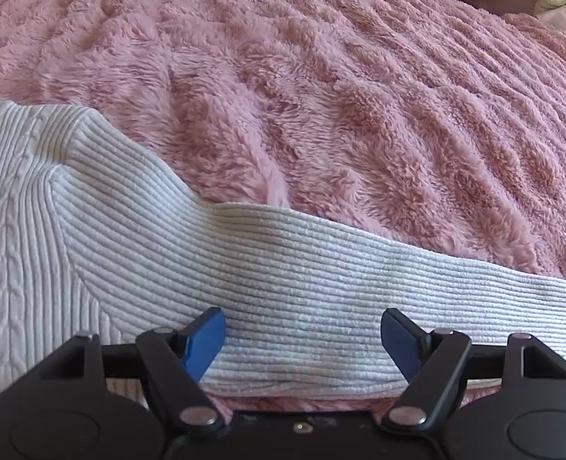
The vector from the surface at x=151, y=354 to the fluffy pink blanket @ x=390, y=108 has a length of 0.251 m.
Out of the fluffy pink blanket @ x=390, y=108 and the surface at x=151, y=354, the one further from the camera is the fluffy pink blanket @ x=390, y=108.
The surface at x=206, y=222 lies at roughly 0.173 m from the camera.
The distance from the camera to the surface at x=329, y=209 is 0.201 m.
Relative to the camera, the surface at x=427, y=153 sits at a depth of 0.248 m.
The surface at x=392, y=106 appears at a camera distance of 0.265 m.
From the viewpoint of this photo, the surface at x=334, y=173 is 0.218 m away.
